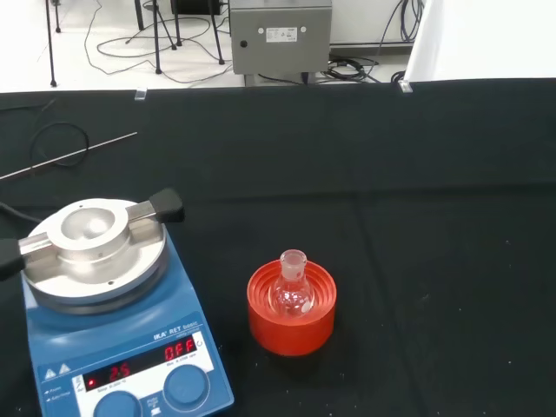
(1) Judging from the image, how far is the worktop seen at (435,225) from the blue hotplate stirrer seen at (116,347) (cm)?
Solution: 43.4 centimetres
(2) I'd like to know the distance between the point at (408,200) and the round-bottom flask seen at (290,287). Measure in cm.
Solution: 28.8 centimetres
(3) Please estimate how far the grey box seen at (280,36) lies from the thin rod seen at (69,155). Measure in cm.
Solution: 168.0 centimetres
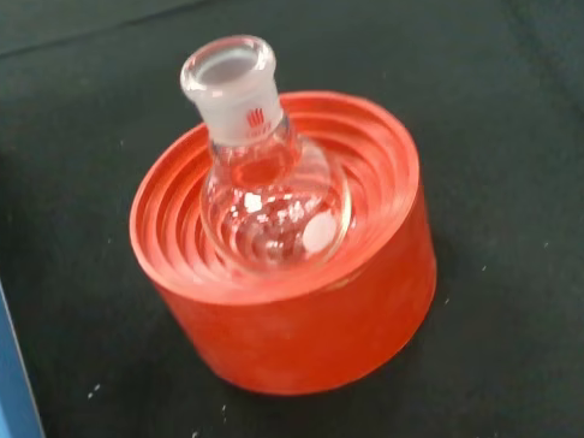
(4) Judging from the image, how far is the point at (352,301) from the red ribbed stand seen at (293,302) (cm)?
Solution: 1.8 centimetres
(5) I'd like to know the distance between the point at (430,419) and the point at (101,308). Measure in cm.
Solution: 13.0 centimetres
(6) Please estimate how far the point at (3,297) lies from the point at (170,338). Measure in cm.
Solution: 5.8 centimetres
